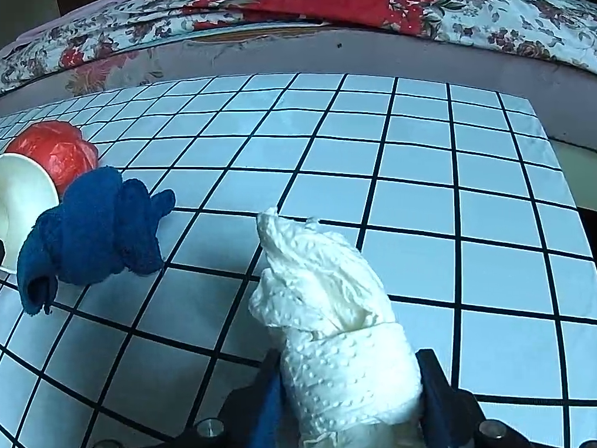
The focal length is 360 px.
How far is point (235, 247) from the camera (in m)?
0.165
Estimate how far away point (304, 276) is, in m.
0.095
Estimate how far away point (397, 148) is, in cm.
21.2
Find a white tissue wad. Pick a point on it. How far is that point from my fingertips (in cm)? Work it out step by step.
Where the fingertips would meet: at (350, 367), depth ≈ 12.9 cm
White tissue wad: at (344, 362), depth ≈ 8.8 cm
Forward = object depth - fingertip depth = 8.8 - 12.9 = -4.1 cm
Right of the fingertips ≈ -0.2 cm
Down from the fingertips ≈ -1.3 cm
Distance = √(forward² + right² + down²) = √((-4.1)² + (-0.2)² + (-1.3)²) = 4.3 cm
